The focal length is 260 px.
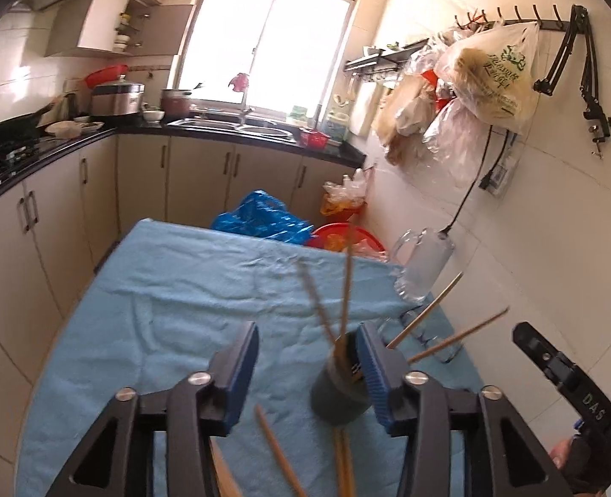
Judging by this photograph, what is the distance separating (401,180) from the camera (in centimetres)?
101.5

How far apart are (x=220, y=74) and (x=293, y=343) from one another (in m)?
1.933

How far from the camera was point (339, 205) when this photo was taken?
1.254m

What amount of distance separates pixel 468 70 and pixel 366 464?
2.452ft

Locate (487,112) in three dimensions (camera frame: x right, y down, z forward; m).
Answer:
(0.428, -0.330, 0.446)

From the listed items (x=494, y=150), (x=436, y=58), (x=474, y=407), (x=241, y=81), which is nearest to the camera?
(x=474, y=407)

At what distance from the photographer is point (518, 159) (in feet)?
1.533

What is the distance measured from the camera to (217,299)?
39.4cm

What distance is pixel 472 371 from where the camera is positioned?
1.276ft

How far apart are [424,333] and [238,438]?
1.263ft

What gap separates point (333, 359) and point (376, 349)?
0.166 meters

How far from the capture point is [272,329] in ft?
1.233

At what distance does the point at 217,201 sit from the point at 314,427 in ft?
4.432

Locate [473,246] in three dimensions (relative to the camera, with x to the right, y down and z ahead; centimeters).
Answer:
(46.0, -1.1, 61.4)

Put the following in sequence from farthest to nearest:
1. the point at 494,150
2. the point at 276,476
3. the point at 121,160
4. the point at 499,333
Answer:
the point at 121,160 → the point at 494,150 → the point at 499,333 → the point at 276,476

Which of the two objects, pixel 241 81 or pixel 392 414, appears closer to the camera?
pixel 392 414

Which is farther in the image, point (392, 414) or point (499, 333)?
point (499, 333)

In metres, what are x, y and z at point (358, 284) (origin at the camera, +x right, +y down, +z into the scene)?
(0.111, 0.076, 0.536)

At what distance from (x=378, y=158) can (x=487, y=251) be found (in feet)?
2.712

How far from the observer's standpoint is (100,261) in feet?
3.874

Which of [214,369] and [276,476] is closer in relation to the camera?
[214,369]

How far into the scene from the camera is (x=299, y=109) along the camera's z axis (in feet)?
5.625

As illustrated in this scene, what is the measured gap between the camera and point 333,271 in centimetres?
55.5
